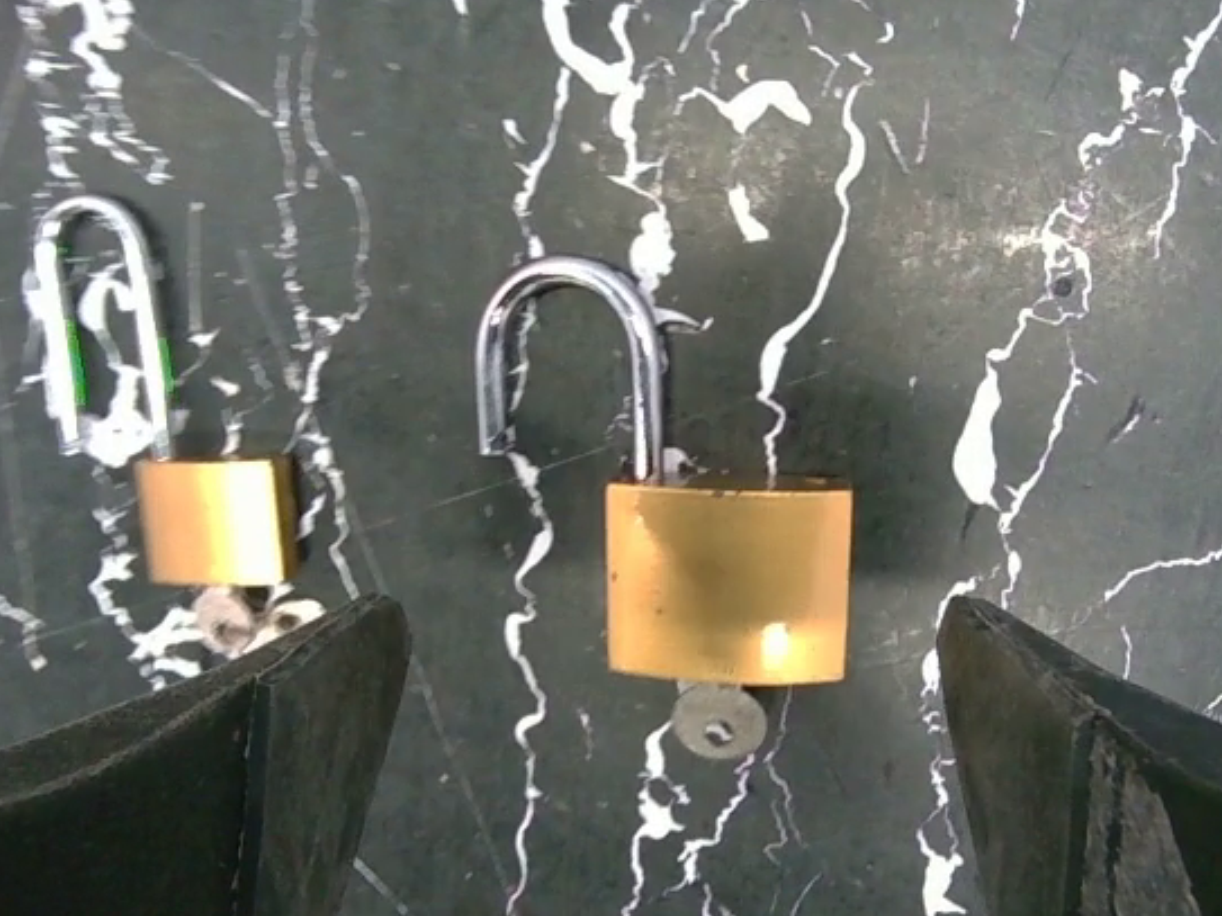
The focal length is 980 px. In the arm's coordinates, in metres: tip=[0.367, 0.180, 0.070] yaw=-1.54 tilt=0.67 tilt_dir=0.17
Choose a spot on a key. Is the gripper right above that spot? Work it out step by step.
Key: at (721, 719)
Spot straight below the gripper: (695, 552)
Offset right in the image ≈ 0.004 m
Offset up in the image ≈ -0.038 m
Image right, in the arm's axes = (cos(yaw), sin(yaw)) = (cos(-1.54), sin(-1.54)) = (0.031, -1.000)
Image up, in the arm's axes = (-sin(yaw), cos(yaw)) = (1.000, 0.031)
Move = offset right × image right + offset up × image up = 0.004 × (0.031, -1.000) + (-0.038) × (1.000, 0.031) = (-0.038, -0.005) m
New position = tip + move = (0.367, 0.180) + (-0.038, -0.005) = (0.329, 0.175) m
Length of the move = √((-0.038)² + (-0.005)²) = 0.038 m
Lined up (within 0.02 m)? 0.038 ≥ 0.02, so no
